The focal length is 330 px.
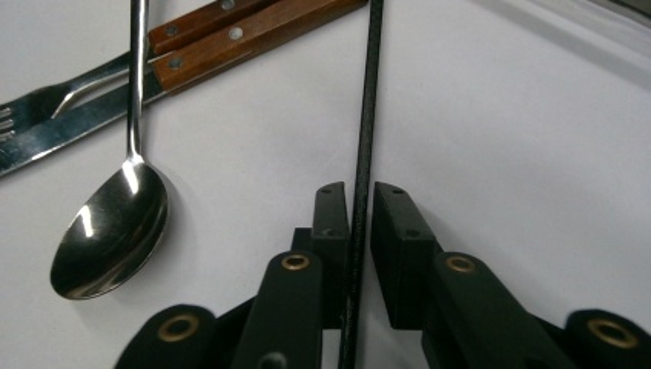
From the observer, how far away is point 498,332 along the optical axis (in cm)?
4.9

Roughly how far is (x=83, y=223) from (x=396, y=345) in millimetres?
102

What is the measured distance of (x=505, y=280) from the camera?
4.07 inches

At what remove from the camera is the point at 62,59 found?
152 millimetres

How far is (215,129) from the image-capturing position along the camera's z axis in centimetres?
13.0

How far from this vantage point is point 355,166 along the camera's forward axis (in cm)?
12.0

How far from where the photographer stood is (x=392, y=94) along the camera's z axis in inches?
5.16

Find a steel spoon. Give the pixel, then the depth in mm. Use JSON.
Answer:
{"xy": [111, 226], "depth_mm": 102}

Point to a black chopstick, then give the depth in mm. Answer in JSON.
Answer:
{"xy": [367, 116], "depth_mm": 127}

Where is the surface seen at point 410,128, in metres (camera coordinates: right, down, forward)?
(0.032, -0.021, 0.124)

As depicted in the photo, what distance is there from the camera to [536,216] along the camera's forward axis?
10.8cm

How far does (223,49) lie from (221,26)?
0.015 meters

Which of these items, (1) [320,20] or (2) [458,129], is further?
(1) [320,20]

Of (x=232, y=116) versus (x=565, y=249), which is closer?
(x=565, y=249)

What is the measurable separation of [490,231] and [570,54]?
0.085 metres

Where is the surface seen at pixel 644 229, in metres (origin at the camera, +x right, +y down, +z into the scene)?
(0.100, 0.014, 0.104)

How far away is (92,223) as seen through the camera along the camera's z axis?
103 millimetres

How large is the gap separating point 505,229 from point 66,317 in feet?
0.474

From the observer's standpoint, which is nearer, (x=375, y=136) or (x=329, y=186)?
(x=329, y=186)
